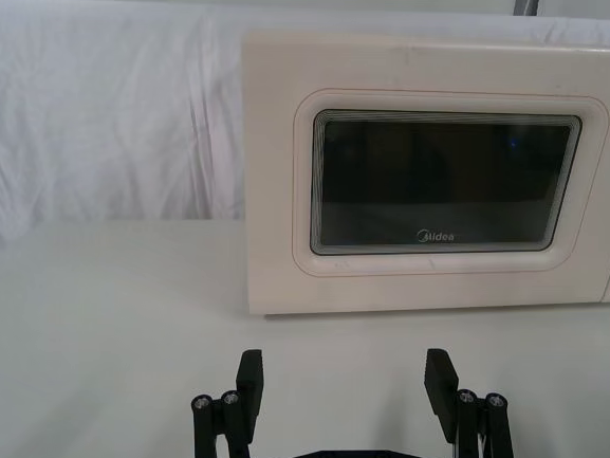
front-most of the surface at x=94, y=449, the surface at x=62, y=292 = The surface at x=94, y=449
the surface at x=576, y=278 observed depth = 39.6 centimetres
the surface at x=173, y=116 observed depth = 63.8 centimetres
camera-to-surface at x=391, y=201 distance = 35.4 centimetres
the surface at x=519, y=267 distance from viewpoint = 38.5 centimetres
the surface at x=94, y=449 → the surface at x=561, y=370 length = 35.8 centimetres
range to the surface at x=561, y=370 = 34.0 centimetres
